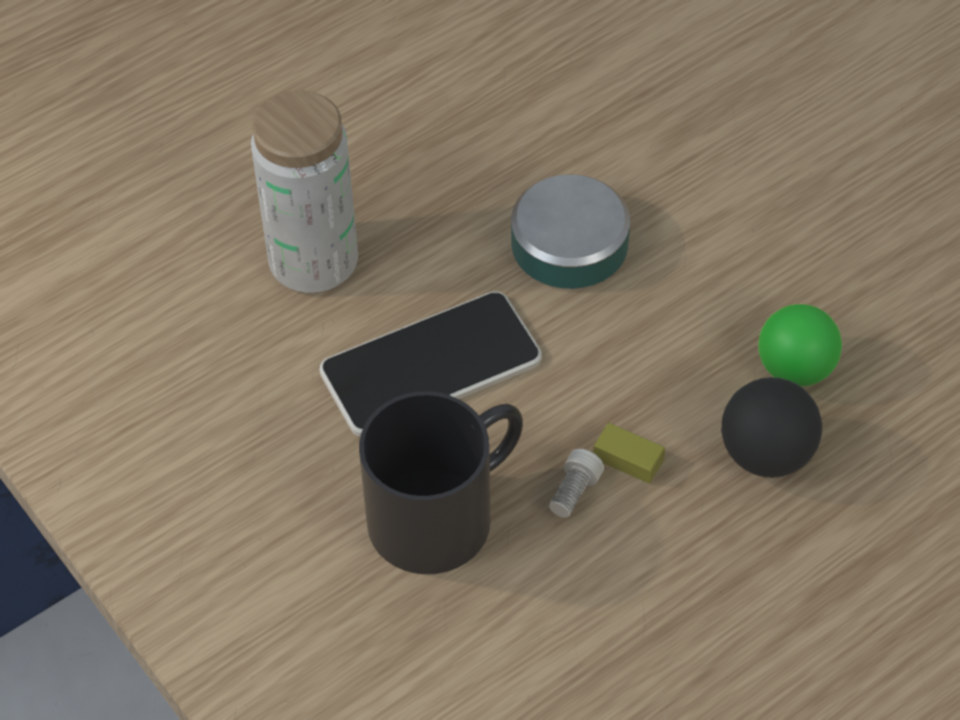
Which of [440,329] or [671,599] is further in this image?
[440,329]

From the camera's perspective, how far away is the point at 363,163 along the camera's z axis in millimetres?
1640

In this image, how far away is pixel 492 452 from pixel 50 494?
299 millimetres

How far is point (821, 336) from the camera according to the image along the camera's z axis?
147.5cm

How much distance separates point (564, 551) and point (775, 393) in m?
0.173

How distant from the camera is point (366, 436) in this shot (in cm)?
139.2

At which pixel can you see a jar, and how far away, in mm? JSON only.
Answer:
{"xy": [305, 190], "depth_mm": 1471}

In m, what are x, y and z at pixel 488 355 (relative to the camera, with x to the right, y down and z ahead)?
(0.006, -0.003, 1.525)

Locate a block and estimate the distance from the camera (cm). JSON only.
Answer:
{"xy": [629, 453], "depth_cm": 146.5}

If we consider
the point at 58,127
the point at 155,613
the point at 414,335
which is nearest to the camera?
the point at 155,613

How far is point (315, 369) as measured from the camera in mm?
1530

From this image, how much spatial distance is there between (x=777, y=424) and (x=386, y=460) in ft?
0.843

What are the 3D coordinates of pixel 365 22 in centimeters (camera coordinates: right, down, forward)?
(-9.0, -26.6, 172.6)

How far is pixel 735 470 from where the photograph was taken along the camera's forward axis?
1.476 metres

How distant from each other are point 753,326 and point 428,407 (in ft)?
0.876

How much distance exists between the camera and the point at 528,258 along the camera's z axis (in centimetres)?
155.4

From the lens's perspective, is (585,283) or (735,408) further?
(585,283)

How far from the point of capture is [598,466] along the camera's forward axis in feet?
4.778

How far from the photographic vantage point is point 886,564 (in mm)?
1432
